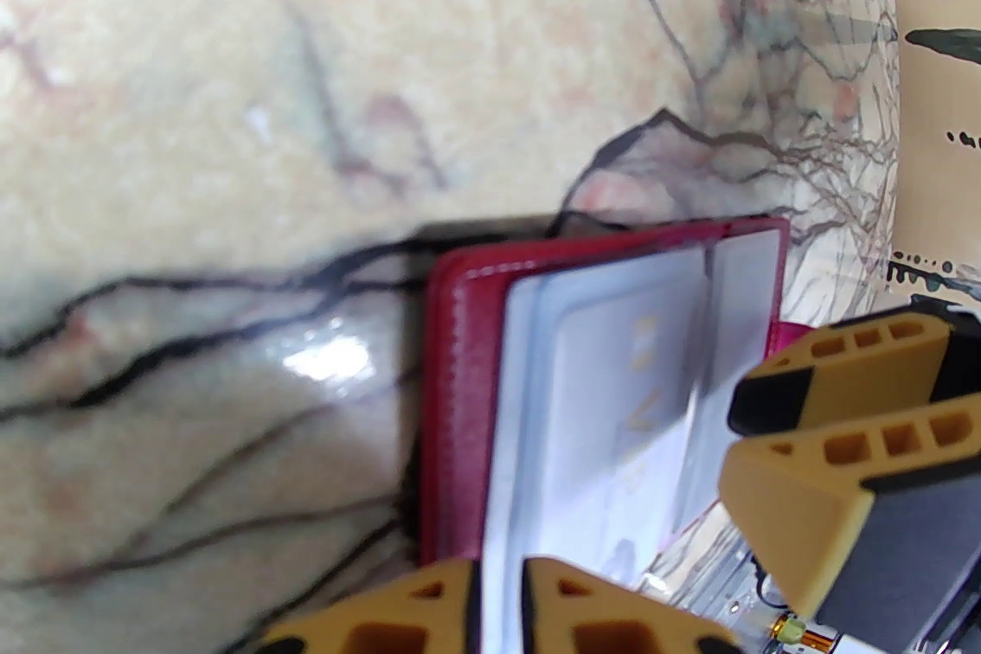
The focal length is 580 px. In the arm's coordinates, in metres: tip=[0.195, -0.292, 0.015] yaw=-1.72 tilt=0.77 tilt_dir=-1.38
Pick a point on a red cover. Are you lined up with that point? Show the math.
Red cover: pixel (454, 404)
Spot straight below the gripper: (460, 550)
Error right in the image ≈ -0.001 m
Error up in the image ≈ 0.030 m
Image right, in the arm's axes = (cos(yaw), sin(yaw)) = (cos(-1.72), sin(-1.72)) = (-0.149, -0.989)
Image up, in the arm's axes = (-sin(yaw), cos(yaw)) = (0.989, -0.149)
Move = error right × image right + error up × image up = -0.001 × (-0.149, -0.989) + 0.030 × (0.989, -0.149) = (0.030, -0.003) m
Goal = tip + move = (0.195, -0.292) + (0.030, -0.003) = (0.225, -0.295) m
Distance to move = √(0.030² + (-0.003)²) = 0.030 m
Lined up (within 0.02 m)? 0.030 ≥ 0.02, so no
